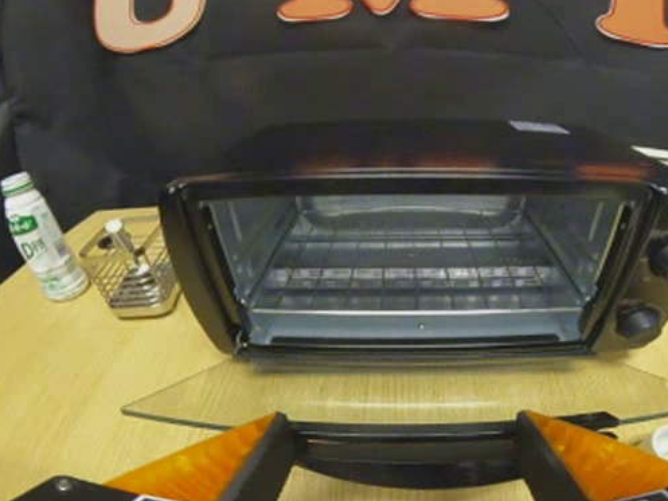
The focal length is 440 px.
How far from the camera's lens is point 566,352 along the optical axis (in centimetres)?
30.3

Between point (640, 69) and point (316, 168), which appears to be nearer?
point (316, 168)

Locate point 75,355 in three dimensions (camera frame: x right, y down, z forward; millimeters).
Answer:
(-279, 119, 396)

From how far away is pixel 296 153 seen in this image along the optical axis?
0.297 meters

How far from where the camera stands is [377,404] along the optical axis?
317mm

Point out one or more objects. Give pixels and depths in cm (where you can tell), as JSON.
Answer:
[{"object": "round wooden table", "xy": [3, 403]}, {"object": "small white bottle", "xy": [42, 237], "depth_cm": 43.3}, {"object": "wire holder", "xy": [133, 267]}]

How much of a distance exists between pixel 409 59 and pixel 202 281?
53.2 centimetres

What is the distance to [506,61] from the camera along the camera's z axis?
1.964 feet

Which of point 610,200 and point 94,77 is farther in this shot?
point 94,77

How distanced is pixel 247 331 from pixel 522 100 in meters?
0.588

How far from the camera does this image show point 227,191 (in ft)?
0.853

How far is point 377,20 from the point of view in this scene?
59.3cm

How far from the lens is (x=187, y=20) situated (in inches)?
24.53

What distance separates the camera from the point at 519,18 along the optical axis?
0.549 m

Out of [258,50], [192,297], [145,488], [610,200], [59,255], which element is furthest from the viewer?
[258,50]

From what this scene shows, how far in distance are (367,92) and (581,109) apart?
14.17 inches

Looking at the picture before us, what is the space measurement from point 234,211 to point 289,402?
17.3 cm

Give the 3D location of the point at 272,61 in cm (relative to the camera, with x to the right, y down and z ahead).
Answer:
(-11.2, -35.5, 65.7)
